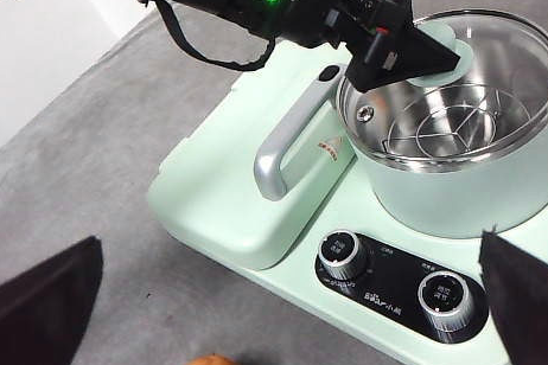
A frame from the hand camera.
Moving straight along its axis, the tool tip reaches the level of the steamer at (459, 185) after 0.206 meters.
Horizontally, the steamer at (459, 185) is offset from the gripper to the right.
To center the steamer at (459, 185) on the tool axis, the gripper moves 0.110 meters right and 0.092 meters down.
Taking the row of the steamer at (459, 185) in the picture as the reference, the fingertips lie below it.
